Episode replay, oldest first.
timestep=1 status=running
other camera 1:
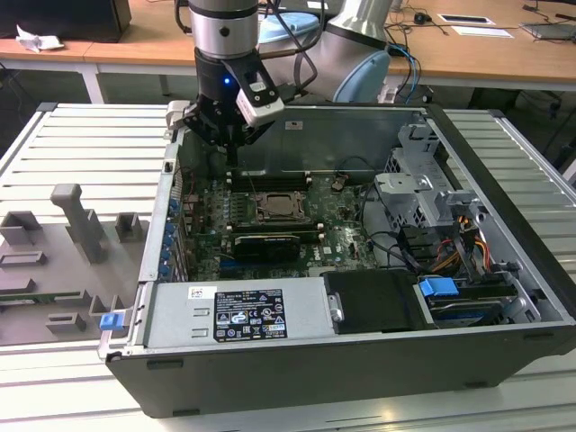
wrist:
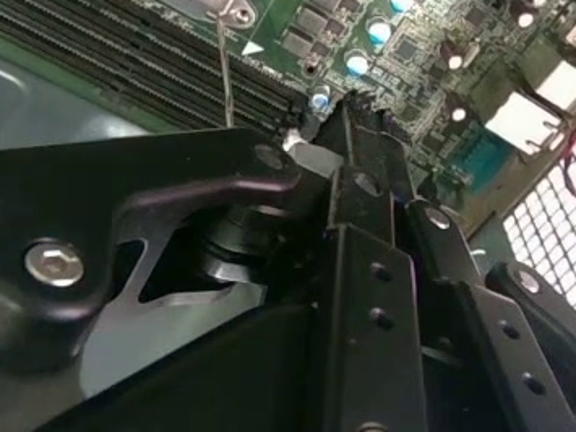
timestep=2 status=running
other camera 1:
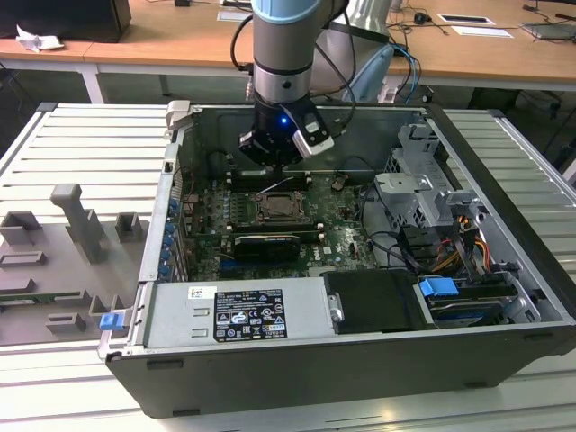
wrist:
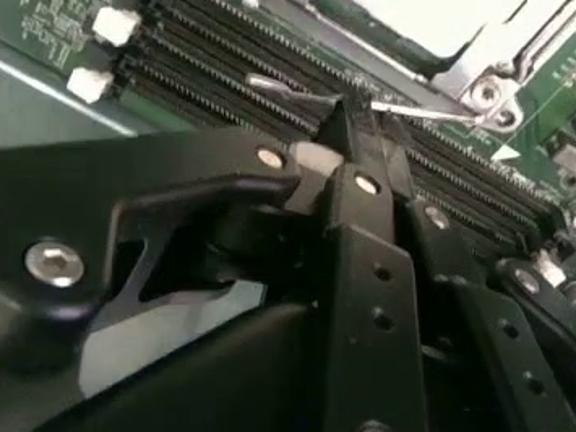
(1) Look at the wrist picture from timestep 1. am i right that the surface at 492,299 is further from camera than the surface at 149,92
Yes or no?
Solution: no
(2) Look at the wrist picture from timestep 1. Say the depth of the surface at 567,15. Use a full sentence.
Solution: Relative to the camera, the surface at 567,15 sits at a depth of 22.1 centimeters.
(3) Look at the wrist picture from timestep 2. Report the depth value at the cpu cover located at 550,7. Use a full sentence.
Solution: The camera is separated from the cpu cover located at 550,7 by 15.6 centimeters.
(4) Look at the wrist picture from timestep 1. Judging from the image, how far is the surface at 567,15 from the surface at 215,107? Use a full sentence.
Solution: Between the surface at 567,15 and the surface at 215,107, the distance is 13.6 centimeters.
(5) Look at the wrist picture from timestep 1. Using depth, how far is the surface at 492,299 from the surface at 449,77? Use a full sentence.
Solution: In the real scene, the surface at 492,299 and the surface at 449,77 are separated by 16.2 centimeters, point to point.
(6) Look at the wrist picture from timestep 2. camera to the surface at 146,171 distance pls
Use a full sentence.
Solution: The z-distance from the camera to the surface at 146,171 is 9.2 centimeters.
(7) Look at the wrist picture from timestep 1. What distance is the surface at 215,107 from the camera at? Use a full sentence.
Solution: The depth of the surface at 215,107 is 25.5 centimeters.
